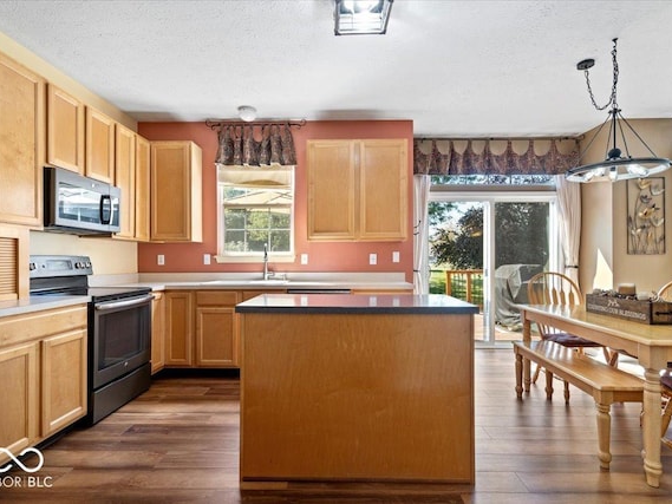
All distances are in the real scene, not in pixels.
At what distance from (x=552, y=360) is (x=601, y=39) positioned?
218 cm

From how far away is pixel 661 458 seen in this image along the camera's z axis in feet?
7.07

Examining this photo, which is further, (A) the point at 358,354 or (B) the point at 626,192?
(B) the point at 626,192

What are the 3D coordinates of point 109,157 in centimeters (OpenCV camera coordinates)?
(-192, -80, 327)

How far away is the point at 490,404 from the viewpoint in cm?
293

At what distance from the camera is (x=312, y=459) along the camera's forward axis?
185 cm

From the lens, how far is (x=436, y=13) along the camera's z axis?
7.56ft

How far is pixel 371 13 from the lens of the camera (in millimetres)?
2279

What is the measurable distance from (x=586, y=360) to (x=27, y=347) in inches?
132

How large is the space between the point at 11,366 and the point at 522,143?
5140 millimetres

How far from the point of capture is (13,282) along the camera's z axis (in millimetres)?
2367

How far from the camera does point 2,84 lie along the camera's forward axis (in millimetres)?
2195

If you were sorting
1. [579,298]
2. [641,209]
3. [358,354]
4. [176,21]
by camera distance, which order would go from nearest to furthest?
1. [358,354]
2. [176,21]
3. [579,298]
4. [641,209]

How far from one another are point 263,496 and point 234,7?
8.67 ft

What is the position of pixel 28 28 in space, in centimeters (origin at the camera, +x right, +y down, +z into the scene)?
(-200, -145, 251)

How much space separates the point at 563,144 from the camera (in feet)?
15.3

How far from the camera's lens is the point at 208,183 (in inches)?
166

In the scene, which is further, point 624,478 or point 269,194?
point 269,194

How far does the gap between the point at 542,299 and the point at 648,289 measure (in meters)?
1.55

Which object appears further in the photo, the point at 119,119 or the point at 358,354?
the point at 119,119

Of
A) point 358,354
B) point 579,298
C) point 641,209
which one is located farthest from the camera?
point 641,209

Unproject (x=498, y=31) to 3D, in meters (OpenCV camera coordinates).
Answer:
(1.06, -1.44, 2.49)

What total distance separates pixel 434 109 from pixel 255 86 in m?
1.75
